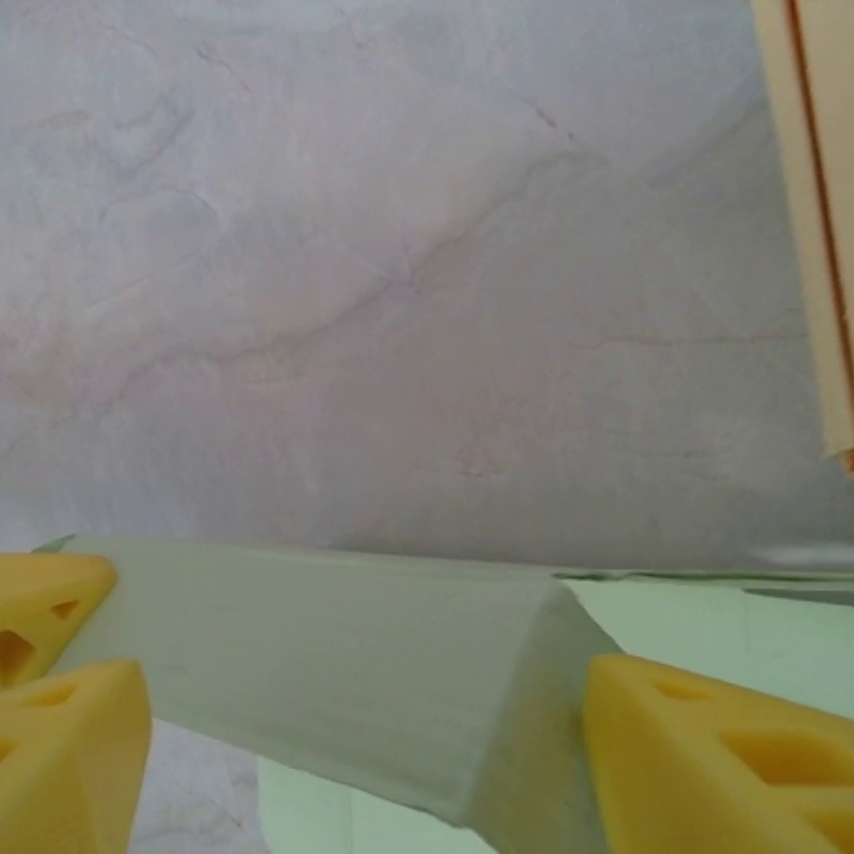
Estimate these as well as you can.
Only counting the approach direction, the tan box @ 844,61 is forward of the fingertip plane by 84 millimeters.
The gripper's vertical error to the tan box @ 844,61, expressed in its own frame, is 77 millimeters up.
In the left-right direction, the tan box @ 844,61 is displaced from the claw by 93 millimeters right.
